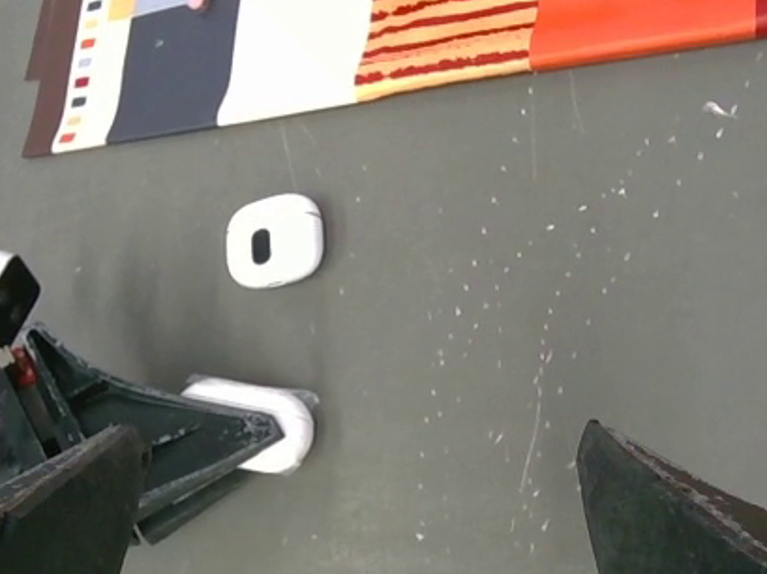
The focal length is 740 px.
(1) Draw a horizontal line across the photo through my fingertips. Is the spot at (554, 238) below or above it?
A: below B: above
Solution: B
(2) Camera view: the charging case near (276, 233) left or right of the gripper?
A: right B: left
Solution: B
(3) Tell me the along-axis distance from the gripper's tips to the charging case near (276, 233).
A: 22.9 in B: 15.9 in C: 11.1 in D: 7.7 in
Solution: D
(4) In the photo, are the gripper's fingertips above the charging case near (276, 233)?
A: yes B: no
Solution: B
